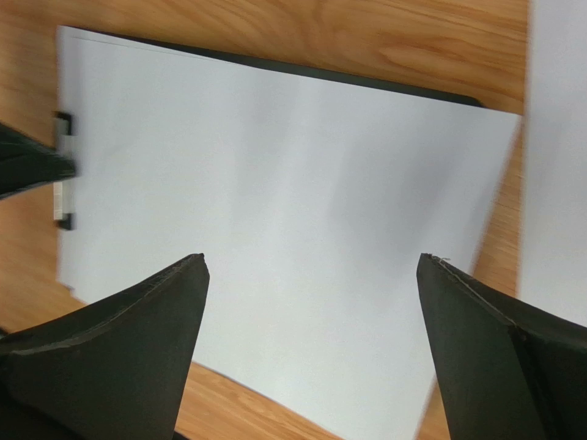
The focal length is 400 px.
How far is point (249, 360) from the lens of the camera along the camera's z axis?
314 mm

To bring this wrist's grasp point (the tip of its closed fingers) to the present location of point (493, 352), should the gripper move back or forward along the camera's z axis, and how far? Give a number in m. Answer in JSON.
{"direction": "back", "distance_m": 0.066}

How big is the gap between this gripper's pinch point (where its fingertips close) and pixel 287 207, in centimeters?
12.2

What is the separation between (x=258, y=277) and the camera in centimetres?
29.1

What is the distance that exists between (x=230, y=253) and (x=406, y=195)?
0.442 ft

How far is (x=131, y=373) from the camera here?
0.298 feet

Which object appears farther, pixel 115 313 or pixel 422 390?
pixel 422 390

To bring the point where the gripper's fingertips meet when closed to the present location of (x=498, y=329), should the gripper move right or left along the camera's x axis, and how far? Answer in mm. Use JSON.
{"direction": "right", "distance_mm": 37}

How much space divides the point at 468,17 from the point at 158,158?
0.729 ft

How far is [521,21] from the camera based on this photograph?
19.4cm

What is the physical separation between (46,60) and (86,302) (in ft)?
0.68

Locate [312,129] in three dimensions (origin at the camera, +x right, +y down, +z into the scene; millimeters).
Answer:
(12, -57, 248)

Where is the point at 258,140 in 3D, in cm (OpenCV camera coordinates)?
(-2.3, -5.3, 26.3)

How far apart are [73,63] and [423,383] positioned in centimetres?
34.5

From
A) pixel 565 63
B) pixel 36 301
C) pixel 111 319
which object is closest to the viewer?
pixel 111 319

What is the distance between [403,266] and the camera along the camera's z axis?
24.9cm

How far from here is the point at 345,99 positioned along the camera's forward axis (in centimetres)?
23.6

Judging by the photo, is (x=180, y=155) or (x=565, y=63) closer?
(x=565, y=63)

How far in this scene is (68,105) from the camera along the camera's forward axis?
0.31 meters

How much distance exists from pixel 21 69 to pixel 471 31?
335mm

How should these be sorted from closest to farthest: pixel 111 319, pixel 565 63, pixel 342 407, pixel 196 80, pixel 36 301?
1. pixel 111 319
2. pixel 565 63
3. pixel 196 80
4. pixel 342 407
5. pixel 36 301

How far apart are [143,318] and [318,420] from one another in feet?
0.82

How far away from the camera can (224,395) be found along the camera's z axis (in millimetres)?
334

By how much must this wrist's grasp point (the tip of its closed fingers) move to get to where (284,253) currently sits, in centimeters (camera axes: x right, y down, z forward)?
(-1.2, 0.7, 12.8)

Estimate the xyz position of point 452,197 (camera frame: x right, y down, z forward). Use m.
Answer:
(0.094, -0.014, 0.227)

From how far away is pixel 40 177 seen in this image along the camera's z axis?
292 mm

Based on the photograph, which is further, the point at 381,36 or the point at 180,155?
the point at 180,155
